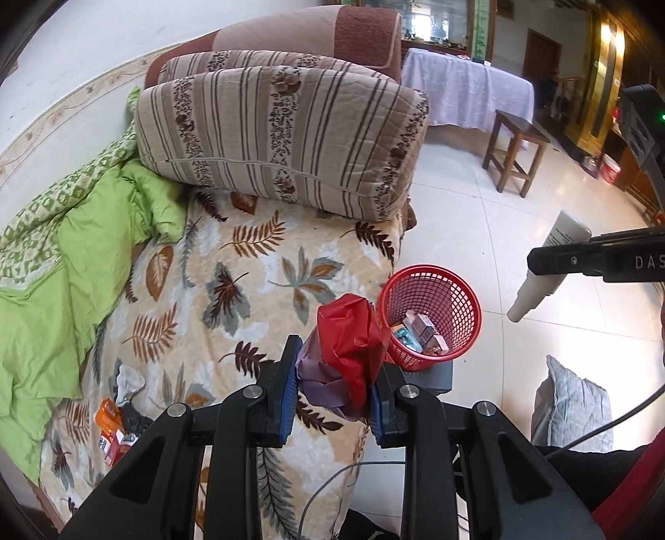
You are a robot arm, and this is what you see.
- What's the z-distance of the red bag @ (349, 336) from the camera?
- approximately 8 cm
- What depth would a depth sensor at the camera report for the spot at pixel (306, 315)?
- approximately 47 cm
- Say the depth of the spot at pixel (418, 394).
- approximately 7 cm
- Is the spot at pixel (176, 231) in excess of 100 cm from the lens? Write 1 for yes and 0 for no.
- 0
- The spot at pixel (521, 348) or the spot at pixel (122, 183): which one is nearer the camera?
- the spot at pixel (122, 183)
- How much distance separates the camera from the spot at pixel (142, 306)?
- approximately 50 cm
